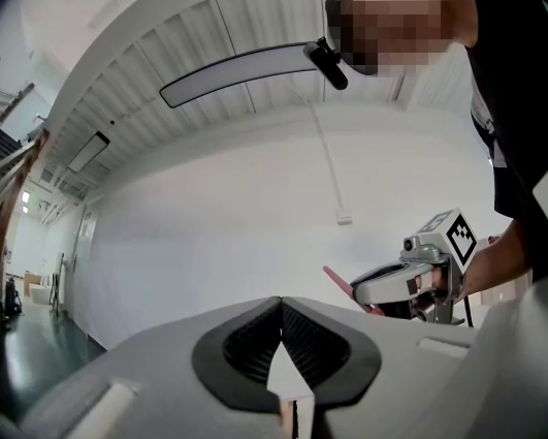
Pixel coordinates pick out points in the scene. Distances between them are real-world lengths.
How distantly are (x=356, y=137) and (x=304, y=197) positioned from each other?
2.467 feet

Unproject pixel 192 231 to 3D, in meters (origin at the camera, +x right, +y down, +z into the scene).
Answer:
(-0.629, 0.094, 1.128)

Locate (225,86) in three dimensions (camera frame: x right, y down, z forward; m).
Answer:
(-0.368, -0.990, 0.933)

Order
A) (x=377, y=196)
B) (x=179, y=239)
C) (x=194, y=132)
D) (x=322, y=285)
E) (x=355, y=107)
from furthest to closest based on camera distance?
(x=194, y=132) → (x=355, y=107) → (x=179, y=239) → (x=377, y=196) → (x=322, y=285)

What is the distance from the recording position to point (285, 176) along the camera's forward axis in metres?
1.139

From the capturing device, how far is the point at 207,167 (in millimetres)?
1355

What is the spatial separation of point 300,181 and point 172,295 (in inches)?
49.77

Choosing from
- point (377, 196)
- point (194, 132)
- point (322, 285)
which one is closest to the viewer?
point (322, 285)

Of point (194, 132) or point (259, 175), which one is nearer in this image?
point (259, 175)

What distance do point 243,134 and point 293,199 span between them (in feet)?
3.017

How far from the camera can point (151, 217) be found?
1.300 metres

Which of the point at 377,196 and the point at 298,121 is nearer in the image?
the point at 377,196

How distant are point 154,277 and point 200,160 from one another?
113.9 centimetres

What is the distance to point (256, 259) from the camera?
95.2cm

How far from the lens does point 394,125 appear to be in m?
1.137

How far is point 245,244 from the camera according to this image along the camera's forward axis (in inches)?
39.58

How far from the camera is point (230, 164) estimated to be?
1.304 meters

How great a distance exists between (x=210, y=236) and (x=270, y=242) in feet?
1.500

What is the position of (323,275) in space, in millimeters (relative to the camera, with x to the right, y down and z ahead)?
(282, 320, 835)

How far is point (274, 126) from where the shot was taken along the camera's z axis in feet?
4.561

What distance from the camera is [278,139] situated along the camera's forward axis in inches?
51.31

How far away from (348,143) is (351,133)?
133mm

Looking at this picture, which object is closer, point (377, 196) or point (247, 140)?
point (377, 196)
